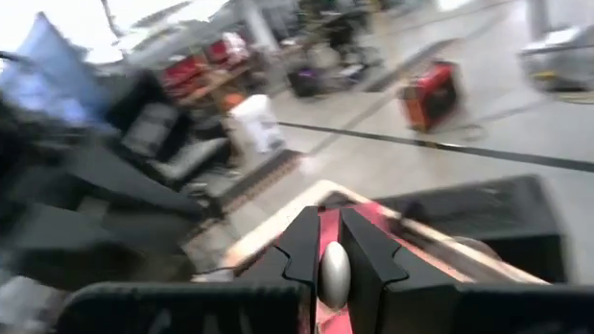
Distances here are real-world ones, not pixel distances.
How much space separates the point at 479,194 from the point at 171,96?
938 millimetres

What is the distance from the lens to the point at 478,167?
190.6cm

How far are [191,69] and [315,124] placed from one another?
2659mm

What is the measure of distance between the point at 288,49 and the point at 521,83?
3.819 metres

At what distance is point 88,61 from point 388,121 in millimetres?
2680

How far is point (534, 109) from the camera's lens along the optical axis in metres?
2.121

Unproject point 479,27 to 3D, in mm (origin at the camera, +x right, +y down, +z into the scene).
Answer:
(2442, -1872, 4129)

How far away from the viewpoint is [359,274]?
0.082 m

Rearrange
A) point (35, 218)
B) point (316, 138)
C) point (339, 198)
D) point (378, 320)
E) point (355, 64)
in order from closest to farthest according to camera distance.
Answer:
point (378, 320) < point (35, 218) < point (339, 198) < point (316, 138) < point (355, 64)

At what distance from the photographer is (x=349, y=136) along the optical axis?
10.462 feet

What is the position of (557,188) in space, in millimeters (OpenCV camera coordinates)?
(1280, 106, 1511)

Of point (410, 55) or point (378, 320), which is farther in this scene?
point (410, 55)

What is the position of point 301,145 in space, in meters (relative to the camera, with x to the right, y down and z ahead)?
(0.055, -0.247, 3.569)

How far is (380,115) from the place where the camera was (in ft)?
10.654

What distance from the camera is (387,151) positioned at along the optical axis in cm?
259.7

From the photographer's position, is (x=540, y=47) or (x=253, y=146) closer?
(x=540, y=47)

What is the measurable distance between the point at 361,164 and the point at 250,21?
13.223 ft

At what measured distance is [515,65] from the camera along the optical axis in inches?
109.54

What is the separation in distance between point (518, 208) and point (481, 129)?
165.4 cm

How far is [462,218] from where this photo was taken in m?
0.868

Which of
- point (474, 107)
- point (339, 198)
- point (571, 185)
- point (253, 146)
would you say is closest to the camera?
point (339, 198)

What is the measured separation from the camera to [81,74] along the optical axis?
32.13 inches
